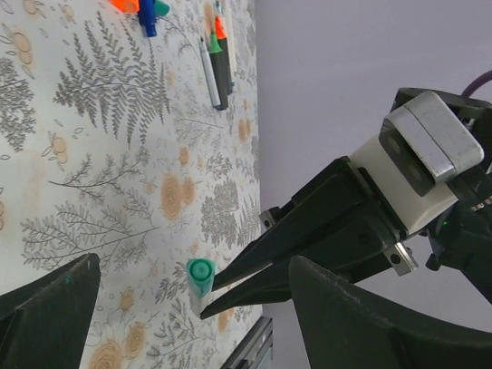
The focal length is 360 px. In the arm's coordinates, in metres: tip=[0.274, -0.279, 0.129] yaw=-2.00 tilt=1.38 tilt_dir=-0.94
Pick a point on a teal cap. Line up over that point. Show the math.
Teal cap: pixel (200, 269)
Where the gripper would land: (6, 264)
Error right in the image ≈ 0.005 m
Error up in the image ≈ -0.002 m
Image right, in the arm's axes = (cos(yaw), sin(yaw)) = (cos(-2.00), sin(-2.00)) = (-0.416, -0.909)
Image up, in the arm's axes = (-sin(yaw), cos(yaw)) = (0.909, -0.416)
Move = error right · image right + error up · image up = 0.005 · (-0.416, -0.909) + (-0.002) · (0.909, -0.416) = (-0.004, -0.004) m
New position = tip + move = (0.274, -0.279) + (-0.004, -0.004) = (0.270, -0.283) m
Length of the move = √((-0.004)² + (-0.004)²) = 0.006 m
Already lined up (within 0.02 m)? 0.006 < 0.02, so yes
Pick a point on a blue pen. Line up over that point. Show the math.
Blue pen: pixel (146, 14)
Where the gripper would land: (6, 264)
Error right in the image ≈ 0.098 m
Error up in the image ≈ 0.219 m
Image right, in the arm's axes = (cos(yaw), sin(yaw)) = (cos(-2.00), sin(-2.00)) = (-0.416, -0.909)
Image up, in the arm's axes = (-sin(yaw), cos(yaw)) = (0.909, -0.416)
Move = error right · image right + error up · image up = 0.098 · (-0.416, -0.909) + 0.219 · (0.909, -0.416) = (0.158, -0.180) m
New position = tip + move = (0.274, -0.279) + (0.158, -0.180) = (0.432, -0.459) m
Length of the move = √(0.158² + (-0.180)²) = 0.240 m
Already lined up (within 0.02 m)? 0.240 ≥ 0.02, so no
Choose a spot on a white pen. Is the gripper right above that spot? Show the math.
White pen: pixel (213, 88)
Where the gripper would land: (6, 264)
Error right in the image ≈ 0.262 m
Error up in the image ≈ 0.234 m
Image right, in the arm's axes = (cos(yaw), sin(yaw)) = (cos(-2.00), sin(-2.00)) = (-0.416, -0.909)
Image up, in the arm's axes = (-sin(yaw), cos(yaw)) = (0.909, -0.416)
Move = error right · image right + error up · image up = 0.262 · (-0.416, -0.909) + 0.234 · (0.909, -0.416) = (0.104, -0.336) m
New position = tip + move = (0.274, -0.279) + (0.104, -0.336) = (0.378, -0.615) m
Length of the move = √(0.104² + (-0.336)²) = 0.352 m
Lined up (within 0.02 m)? 0.352 ≥ 0.02, so no
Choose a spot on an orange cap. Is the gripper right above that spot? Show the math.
Orange cap: pixel (220, 33)
Where the gripper would land: (6, 264)
Error right in the image ≈ 0.263 m
Error up in the image ≈ 0.310 m
Image right, in the arm's axes = (cos(yaw), sin(yaw)) = (cos(-2.00), sin(-2.00)) = (-0.416, -0.909)
Image up, in the arm's axes = (-sin(yaw), cos(yaw)) = (0.909, -0.416)
Move = error right · image right + error up · image up = 0.263 · (-0.416, -0.909) + 0.310 · (0.909, -0.416) = (0.172, -0.368) m
New position = tip + move = (0.274, -0.279) + (0.172, -0.368) = (0.446, -0.647) m
Length of the move = √(0.172² + (-0.368)²) = 0.406 m
Lined up (within 0.02 m)? 0.406 ≥ 0.02, so no
